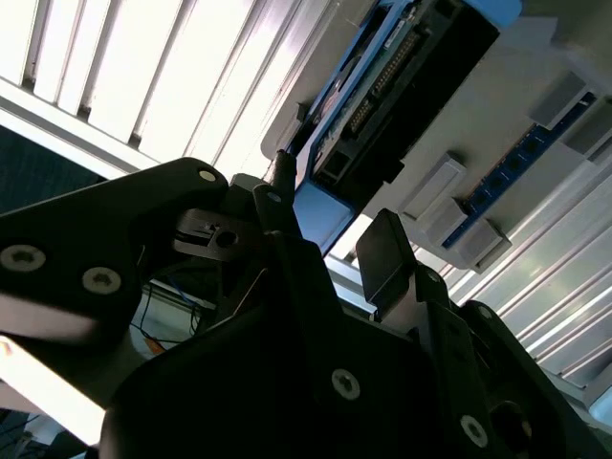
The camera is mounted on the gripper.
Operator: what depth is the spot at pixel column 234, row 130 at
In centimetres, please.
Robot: 28.0
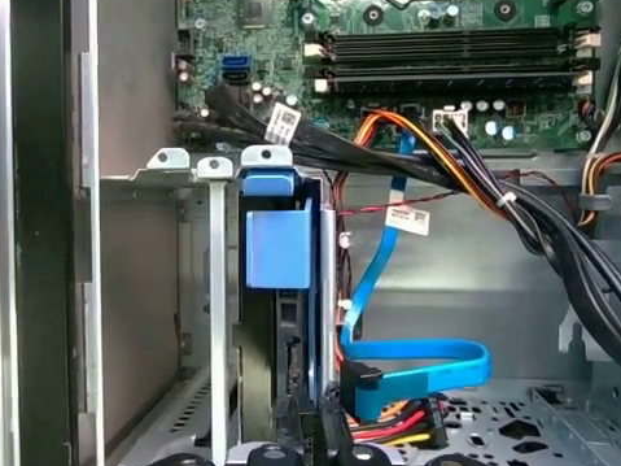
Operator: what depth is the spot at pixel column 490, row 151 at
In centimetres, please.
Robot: 30.7
